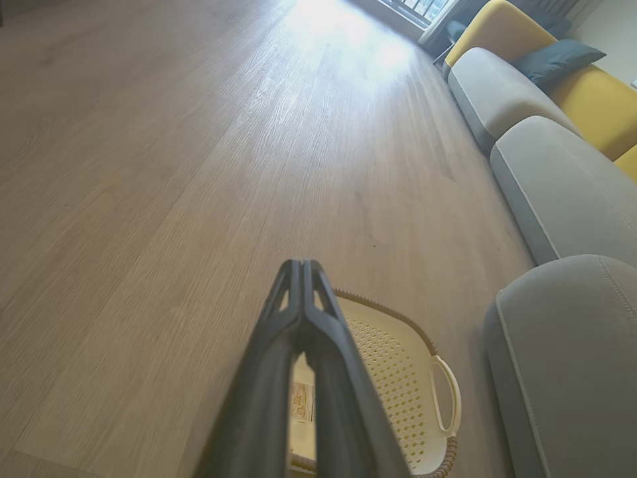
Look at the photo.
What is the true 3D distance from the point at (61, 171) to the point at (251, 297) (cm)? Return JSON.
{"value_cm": 43.8}
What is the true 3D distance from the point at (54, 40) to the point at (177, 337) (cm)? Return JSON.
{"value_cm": 90.0}
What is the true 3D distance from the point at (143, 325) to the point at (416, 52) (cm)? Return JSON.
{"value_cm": 324.8}
